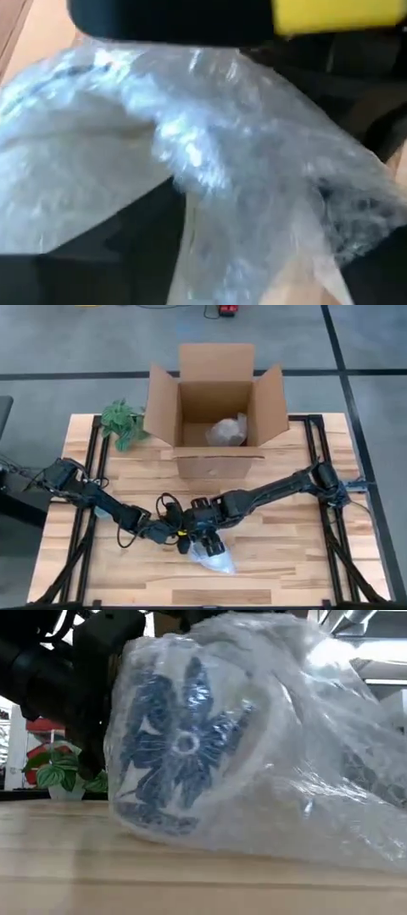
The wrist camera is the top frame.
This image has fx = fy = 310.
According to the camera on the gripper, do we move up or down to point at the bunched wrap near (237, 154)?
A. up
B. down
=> A.
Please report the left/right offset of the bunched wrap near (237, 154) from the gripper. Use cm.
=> 0.7 cm to the left.
